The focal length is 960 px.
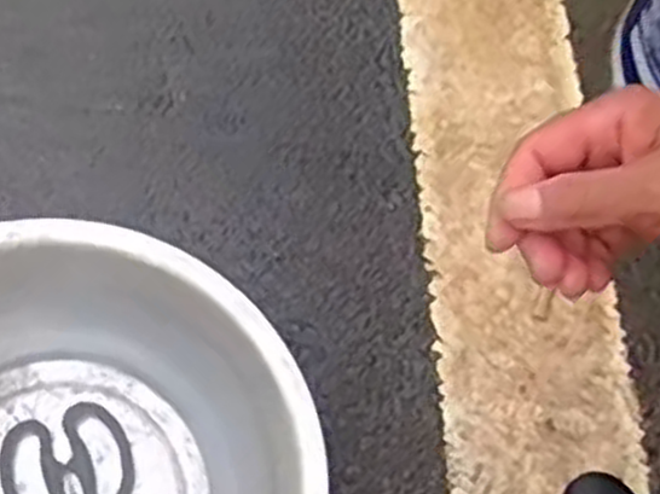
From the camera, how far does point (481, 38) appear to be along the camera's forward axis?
0.886m

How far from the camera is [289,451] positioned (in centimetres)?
61.3

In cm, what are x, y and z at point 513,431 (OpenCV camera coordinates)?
(13.8, 14.2, 73.8)

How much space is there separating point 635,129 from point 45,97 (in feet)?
1.889

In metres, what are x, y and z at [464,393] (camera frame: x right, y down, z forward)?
(0.102, 0.114, 0.746)

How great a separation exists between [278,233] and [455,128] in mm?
181

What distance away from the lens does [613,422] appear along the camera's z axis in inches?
29.58

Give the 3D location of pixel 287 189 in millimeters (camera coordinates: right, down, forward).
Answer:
(-37, -48, 806)

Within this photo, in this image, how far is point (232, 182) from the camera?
0.801m

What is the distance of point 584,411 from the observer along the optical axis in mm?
752

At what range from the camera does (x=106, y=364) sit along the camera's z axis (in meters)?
0.698

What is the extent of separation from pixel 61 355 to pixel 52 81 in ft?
0.863

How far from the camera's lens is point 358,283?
778 mm

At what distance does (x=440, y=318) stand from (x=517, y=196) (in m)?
0.391

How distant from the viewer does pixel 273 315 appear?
75.2 cm

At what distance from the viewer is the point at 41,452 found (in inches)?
26.05
